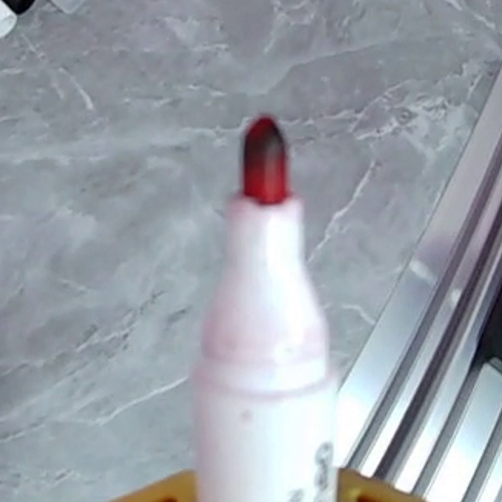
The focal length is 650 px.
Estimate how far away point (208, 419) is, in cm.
7.4
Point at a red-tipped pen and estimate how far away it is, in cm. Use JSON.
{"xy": [267, 171], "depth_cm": 7.8}
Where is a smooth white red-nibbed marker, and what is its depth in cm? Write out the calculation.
Position in the image: (262, 379)
Edge pixels: (193, 372), (334, 372)
Span in the image = 334 − 193 = 141 px
Real span ≈ 1.7 cm
Distance from the camera = focal length × real span / span in the image = 650 × 1.7 / 141 = 7.8 cm
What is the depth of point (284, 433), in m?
0.073
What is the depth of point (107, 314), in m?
0.256
